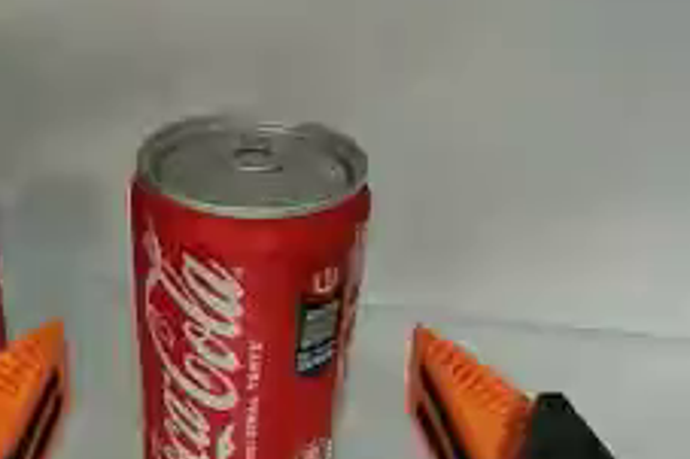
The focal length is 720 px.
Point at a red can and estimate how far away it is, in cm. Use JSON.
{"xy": [247, 211], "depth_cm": 15.6}
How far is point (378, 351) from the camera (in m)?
0.32
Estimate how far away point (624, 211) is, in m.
0.28
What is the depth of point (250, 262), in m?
0.16
